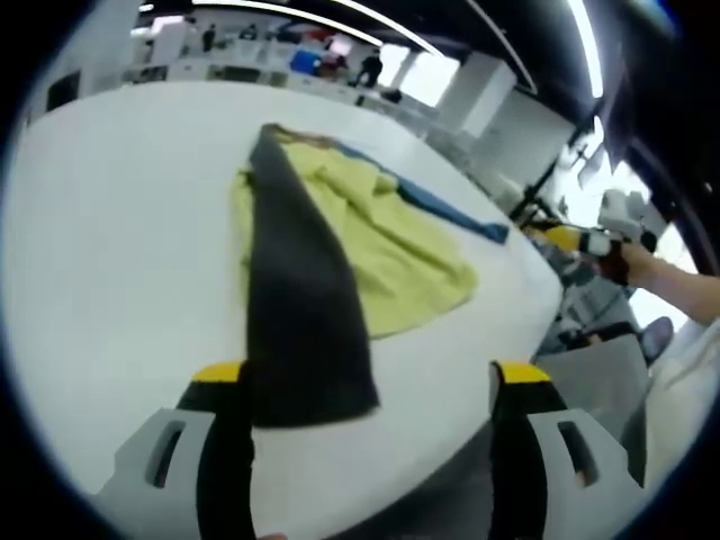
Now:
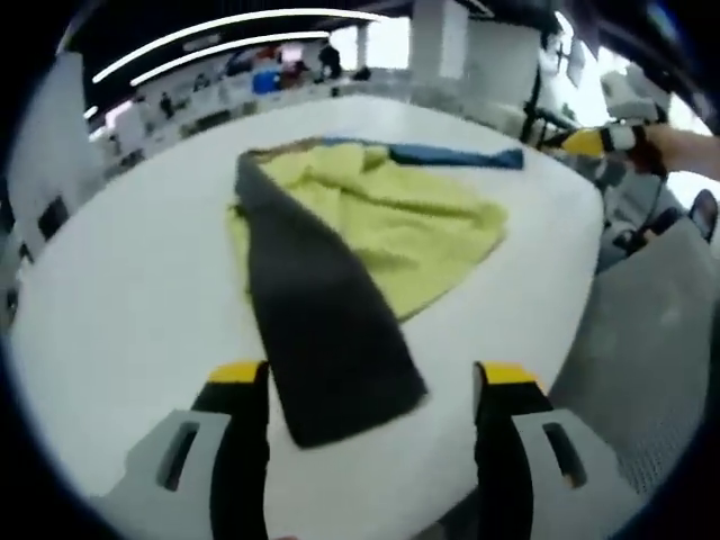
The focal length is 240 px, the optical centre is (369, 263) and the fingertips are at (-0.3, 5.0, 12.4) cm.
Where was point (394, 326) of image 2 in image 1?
[364, 342]
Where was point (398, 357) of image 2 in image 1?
[362, 369]
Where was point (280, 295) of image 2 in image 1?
[278, 280]
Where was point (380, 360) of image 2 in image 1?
[348, 367]
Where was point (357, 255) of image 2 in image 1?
[352, 270]
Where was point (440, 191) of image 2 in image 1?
[430, 239]
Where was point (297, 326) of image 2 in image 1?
[286, 315]
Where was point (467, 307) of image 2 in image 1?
[424, 346]
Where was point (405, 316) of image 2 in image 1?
[375, 336]
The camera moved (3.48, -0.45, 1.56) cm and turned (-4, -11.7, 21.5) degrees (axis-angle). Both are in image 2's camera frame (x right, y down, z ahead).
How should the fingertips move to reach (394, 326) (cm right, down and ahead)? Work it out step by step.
Match in image 1: (364, 342)
Lens distortion: small
With the camera's turn undone = (364, 342) rotated by (4, 11.7, -21.5) degrees = (439, 313)
Parallax in x = 439 − 394 = 45 px
Pixels from centre = 439 − 369 = 70 px
Depth = (focal length × move right − pixels from centre × move ahead) / parallax = (240 × 3.48 − 70 × 1.56) / 45 = (835.2 − 109.2) / 45 = 726 / 45 = 16.1 cm
Right of the camera ≈ 1.7 cm
Down from the camera ≈ 4.4 cm
Offset = (right, down, depth) − fingertips = (1.7, 4.4, 16.1) − (-0.3, 5.0, 12.4) = (2.0, -0.6, 3.7) cm
Between the fingers? no
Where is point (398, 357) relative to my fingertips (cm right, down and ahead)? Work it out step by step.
Match in image 1: (362, 369)
Lens distortion: small
With the camera's turn undone = (362, 369) rotated by (4, 11.7, -21.5) degrees = (447, 339)
Parallax in x = 447 − 398 = 49 px
Pixels from centre = 447 − 369 = 78 px
Depth = (focal length × move right − pixels from centre × move ahead) / parallax = (240 × 3.48 − 78 × 1.56) / 49 = (835.2 − 121.68) / 49 = 713.52 / 49 = 14.6 cm
Right of the camera ≈ 1.9 cm
Down from the camera ≈ 6.1 cm
Offset = (right, down, depth) − fingertips = (1.9, 6.1, 14.6) − (-0.3, 5.0, 12.4) = (2.2, 1.1, 2.2) cm
Between the fingers? no
